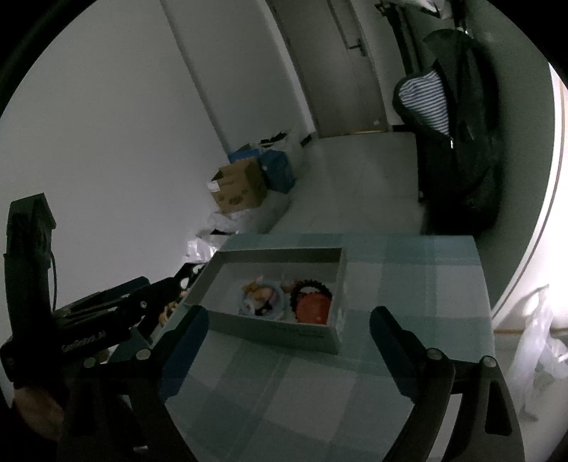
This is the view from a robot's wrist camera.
- For this photo, is the shallow grey box located at [269, 329] or the point at [299, 223] closer to the camera?
= shallow grey box located at [269, 329]
- For this photo, is the blue checked cloth located at [408, 284] or the point at [130, 288] closer to the camera?
= point at [130, 288]
- For this photo, is the point at [161, 167] or the point at [428, 301] closer to the camera?
= point at [428, 301]
